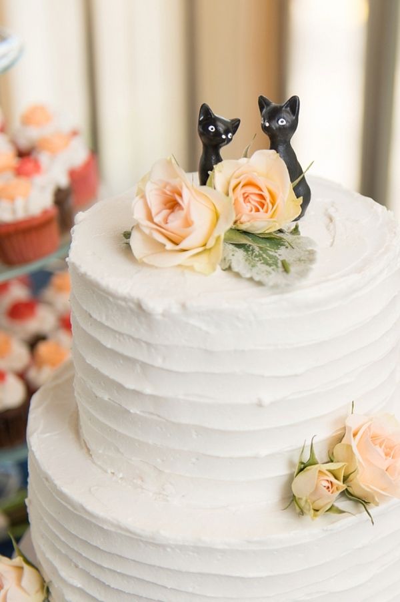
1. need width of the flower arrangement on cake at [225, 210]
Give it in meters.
0.078 meters.
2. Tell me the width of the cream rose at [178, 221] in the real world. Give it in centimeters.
5.2 centimeters.
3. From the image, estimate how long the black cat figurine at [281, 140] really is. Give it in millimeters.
58 millimeters.
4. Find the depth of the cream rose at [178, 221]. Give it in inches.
22.4 inches.
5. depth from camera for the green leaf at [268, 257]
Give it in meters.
0.577 meters.
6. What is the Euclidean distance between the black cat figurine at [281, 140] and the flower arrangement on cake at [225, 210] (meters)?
0.061 meters.
